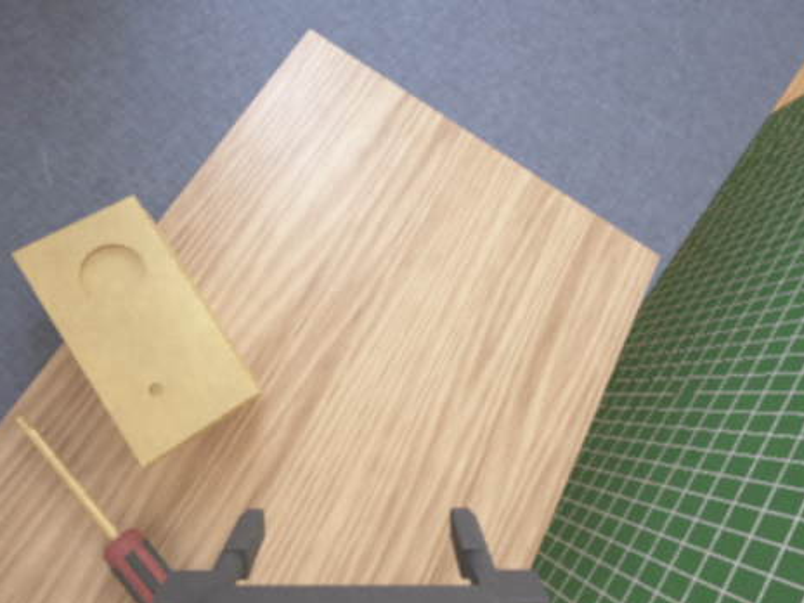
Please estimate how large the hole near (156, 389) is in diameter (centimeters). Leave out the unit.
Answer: 0.7
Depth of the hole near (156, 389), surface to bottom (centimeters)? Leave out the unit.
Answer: 0.4
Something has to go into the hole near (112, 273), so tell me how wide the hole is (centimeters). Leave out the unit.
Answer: 3.2
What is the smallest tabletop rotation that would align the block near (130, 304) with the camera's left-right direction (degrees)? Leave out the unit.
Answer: 55
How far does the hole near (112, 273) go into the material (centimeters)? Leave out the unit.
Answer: 0.4
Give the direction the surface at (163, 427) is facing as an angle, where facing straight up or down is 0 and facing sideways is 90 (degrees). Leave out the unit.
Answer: 0
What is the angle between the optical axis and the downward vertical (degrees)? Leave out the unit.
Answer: 18
